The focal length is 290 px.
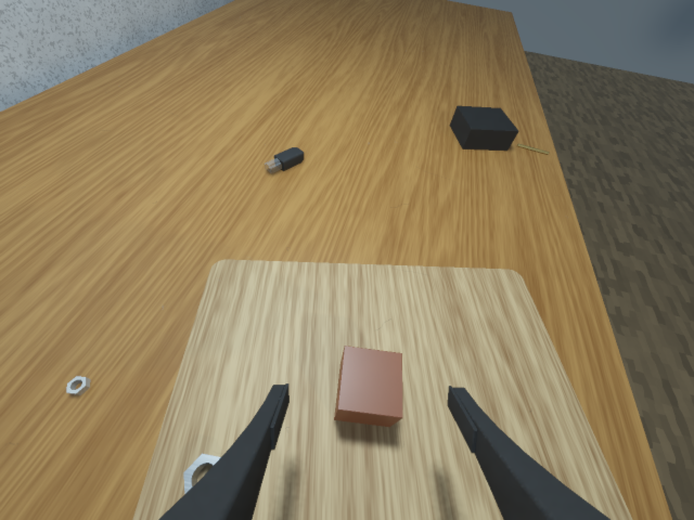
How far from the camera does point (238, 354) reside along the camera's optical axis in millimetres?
205

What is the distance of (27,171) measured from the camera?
29.3 centimetres

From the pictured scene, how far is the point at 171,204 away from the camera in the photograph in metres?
0.28

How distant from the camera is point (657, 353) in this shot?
1245 millimetres

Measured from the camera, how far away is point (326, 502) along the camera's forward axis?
16.2 centimetres

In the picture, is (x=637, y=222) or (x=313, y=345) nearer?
(x=313, y=345)

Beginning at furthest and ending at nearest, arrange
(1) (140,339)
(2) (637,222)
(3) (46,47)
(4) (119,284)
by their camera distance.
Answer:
(2) (637,222), (3) (46,47), (4) (119,284), (1) (140,339)

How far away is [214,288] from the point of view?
234 millimetres

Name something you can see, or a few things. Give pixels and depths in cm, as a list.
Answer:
- plug (285, 160): 32.1 cm
- box (483, 128): 37.1 cm
- nut (75, 382): 18.3 cm
- block (370, 387): 16.6 cm

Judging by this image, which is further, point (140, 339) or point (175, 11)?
point (175, 11)

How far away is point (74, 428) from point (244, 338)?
4.08 inches

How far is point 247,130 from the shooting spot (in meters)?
0.37

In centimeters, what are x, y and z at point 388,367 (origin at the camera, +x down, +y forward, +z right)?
(6.4, 17.3, 2.5)

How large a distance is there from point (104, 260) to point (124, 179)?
4.16 inches

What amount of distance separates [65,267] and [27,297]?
3.0 cm

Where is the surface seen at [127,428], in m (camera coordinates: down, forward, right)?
(0.100, 0.174, -0.131)

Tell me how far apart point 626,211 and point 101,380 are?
251.9cm

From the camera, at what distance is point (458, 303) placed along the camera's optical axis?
0.25m
